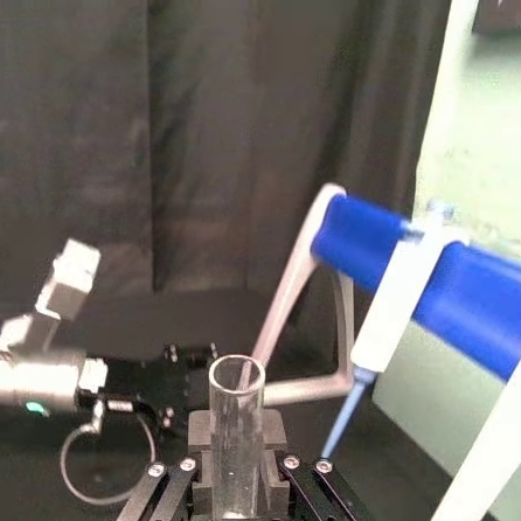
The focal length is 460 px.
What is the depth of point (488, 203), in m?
0.730
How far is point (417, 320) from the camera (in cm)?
35.9
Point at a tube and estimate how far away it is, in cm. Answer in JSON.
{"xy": [236, 375], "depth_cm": 14.1}
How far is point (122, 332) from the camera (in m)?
0.734
